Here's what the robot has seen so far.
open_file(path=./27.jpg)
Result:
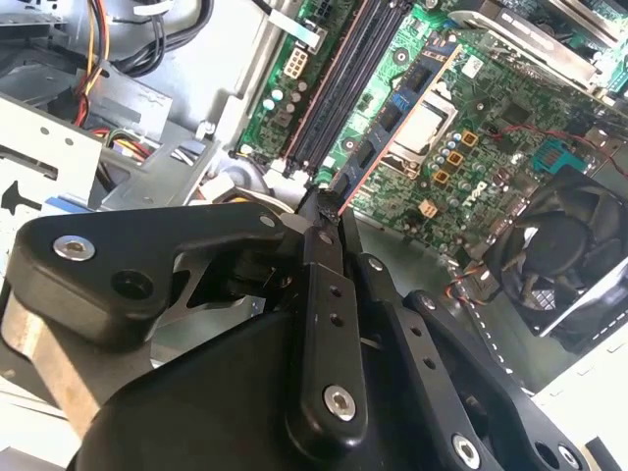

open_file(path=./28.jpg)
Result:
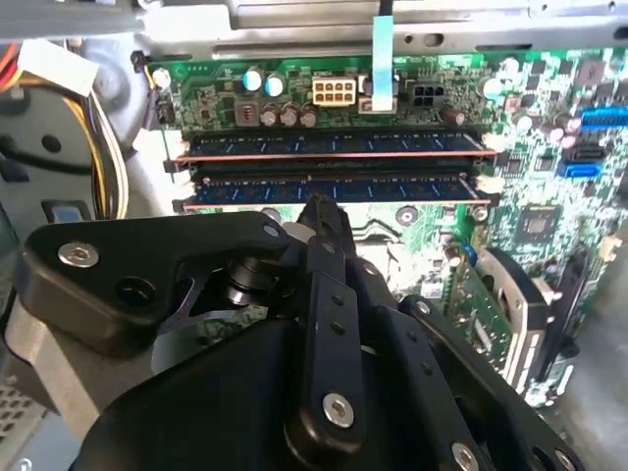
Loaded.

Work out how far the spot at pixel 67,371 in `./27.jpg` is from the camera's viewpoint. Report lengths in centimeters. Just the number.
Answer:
6.2
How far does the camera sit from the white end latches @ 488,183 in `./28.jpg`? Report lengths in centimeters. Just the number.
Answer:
18.2
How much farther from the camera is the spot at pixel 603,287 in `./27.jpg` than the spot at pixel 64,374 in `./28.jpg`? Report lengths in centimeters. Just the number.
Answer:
15.7
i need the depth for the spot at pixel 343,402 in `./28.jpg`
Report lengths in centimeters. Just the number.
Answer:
6.4
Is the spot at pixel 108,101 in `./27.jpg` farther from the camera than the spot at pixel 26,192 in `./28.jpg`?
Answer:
Yes.
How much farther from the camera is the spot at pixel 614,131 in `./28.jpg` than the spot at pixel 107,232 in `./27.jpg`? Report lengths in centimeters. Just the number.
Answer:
10.9
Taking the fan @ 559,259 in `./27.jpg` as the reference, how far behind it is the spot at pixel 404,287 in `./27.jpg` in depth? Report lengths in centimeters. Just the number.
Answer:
4.9
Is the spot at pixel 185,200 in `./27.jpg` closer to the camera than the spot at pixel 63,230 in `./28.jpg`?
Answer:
No.
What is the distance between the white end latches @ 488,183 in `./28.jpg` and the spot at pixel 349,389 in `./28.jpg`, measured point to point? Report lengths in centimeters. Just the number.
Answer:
14.7
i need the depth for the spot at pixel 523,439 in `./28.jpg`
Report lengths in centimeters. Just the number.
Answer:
7.7
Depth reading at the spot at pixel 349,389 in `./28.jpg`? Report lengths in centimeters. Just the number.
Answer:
6.7
